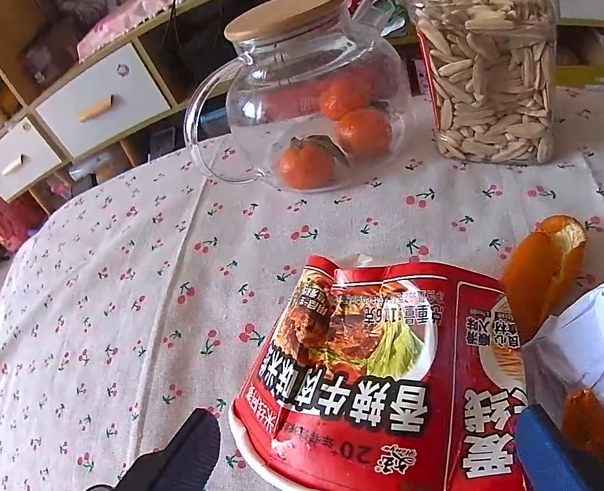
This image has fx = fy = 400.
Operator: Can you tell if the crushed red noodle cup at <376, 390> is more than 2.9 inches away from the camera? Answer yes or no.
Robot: Yes.
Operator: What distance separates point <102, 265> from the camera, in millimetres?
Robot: 332 millimetres.
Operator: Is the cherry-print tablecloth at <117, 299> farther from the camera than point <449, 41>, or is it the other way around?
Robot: The cherry-print tablecloth at <117, 299>.
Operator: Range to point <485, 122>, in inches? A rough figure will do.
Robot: 9 inches.
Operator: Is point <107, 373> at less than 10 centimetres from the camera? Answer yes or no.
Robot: No.
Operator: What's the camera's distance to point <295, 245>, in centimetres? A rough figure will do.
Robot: 26 centimetres.
